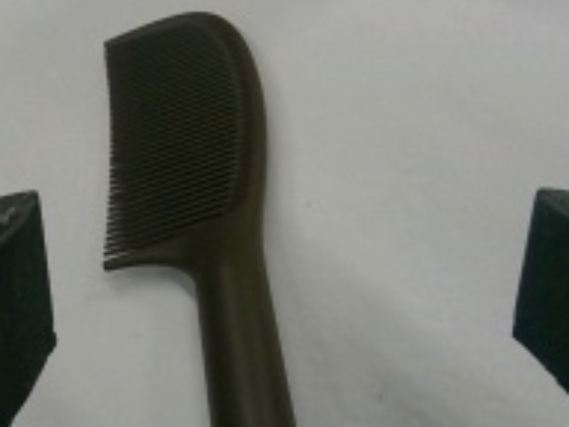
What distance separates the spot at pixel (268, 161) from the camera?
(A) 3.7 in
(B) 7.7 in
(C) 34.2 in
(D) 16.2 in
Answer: (B) 7.7 in
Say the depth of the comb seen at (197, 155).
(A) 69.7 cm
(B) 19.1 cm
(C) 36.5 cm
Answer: (B) 19.1 cm
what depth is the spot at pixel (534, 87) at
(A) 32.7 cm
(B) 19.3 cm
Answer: (B) 19.3 cm
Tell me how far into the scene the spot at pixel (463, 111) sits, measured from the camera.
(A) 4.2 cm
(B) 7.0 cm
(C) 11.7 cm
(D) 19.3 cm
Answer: (D) 19.3 cm
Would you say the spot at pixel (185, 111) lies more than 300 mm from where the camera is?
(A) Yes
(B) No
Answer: (B) No
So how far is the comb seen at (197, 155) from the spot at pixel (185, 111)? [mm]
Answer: 22 mm
